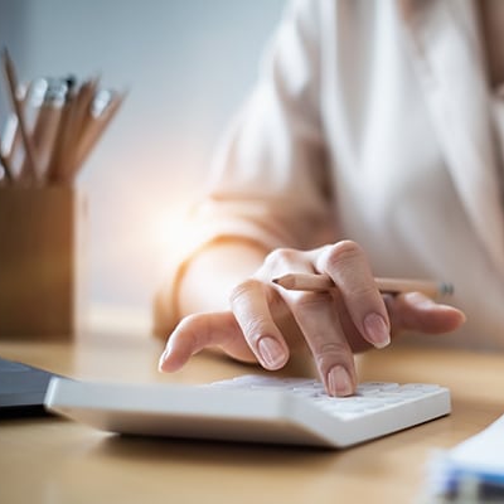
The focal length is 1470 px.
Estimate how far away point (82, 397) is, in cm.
69.5
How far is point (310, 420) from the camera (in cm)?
68.5
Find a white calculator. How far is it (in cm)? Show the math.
Position in the image: (250, 410)
Endpoints: (45, 406), (450, 410)
Span in pixels = √((450 − 45)² + (410 − 406)²) = 405 px
Real span ≈ 19.1 cm
Depth = focal length × real span / span in pixels = 1470 × 19.1 / 405 = 69.3 cm
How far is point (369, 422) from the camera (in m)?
0.729
